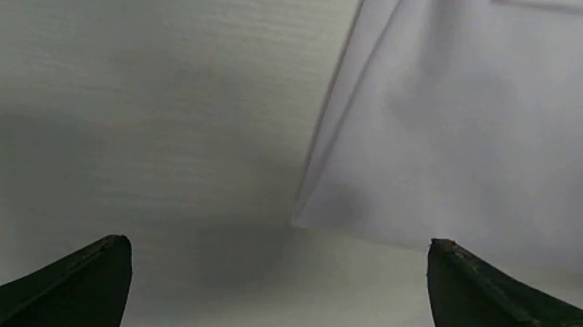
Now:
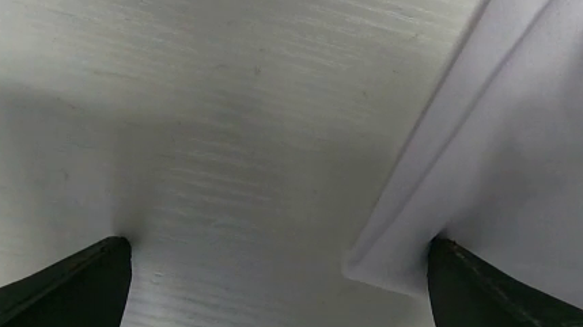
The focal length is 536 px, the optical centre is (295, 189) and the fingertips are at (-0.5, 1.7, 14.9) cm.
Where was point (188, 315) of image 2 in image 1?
[157, 285]
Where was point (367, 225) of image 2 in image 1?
[303, 181]
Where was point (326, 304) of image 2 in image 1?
[280, 253]
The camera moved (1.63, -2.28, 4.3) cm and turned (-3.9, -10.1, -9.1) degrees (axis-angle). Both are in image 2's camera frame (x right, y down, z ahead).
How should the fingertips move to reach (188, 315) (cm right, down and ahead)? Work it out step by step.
In image 1: (157, 285)
Lens distortion: small
Without the rotation = (157, 285) rotated by (3.9, 10.1, 9.1) degrees = (245, 231)
Shift in y = 231 - 315 = -84 px
Pixels from centre = 231 - 189 = 42 px
Depth = (focal length * move down - pixels from centre * move ahead) / shift = (536 * (-2.28) - 42 * 4.3) / (-84) = (-1222.08 - 180.6) / (-84) = -1402.68 / (-84) = 16.7 cm
Right of the camera = (x - centre x) * depth / focal length = (188 - 295) * 16.7 / 536 = -3.3 cm
Down from the camera = (y - centre y) * depth / focal length = (315 - 189) * 16.7 / 536 = 3.9 cm
From the fingertips = (right, down, depth) - fingertips = (-3.3, 3.9, 16.7) - (-0.5, 1.7, 14.9) = (-2.8, 2.2, 1.8) cm
Between the fingers? no
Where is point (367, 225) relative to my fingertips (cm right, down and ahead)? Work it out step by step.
In image 1: (303, 181)
Lens distortion: small
Without the rotation = (303, 181) rotated by (3.9, 10.1, 9.1) degrees = (403, 153)
Shift in y = 153 - 225 = -72 px
Pixels from centre = 153 - 189 = -36 px
Depth = (focal length * move down - pixels from centre * move ahead) / shift = (536 * (-2.28) - (-36) * 4.3) / (-72) = (-1222.08 - (-154.8)) / (-72) = -1067.28 / (-72) = 14.8 cm
Right of the camera = (x - centre x) * depth / focal length = (367 - 295) * 14.8 / 536 = 2.0 cm
Down from the camera = (y - centre y) * depth / focal length = (225 - 189) * 14.8 / 536 = 1.0 cm
From the fingertips = (right, down, depth) - fingertips = (2.0, 1.0, 14.8) - (-0.5, 1.7, 14.9) = (2.5, -0.7, -0.1) cm
Between the fingers? maybe
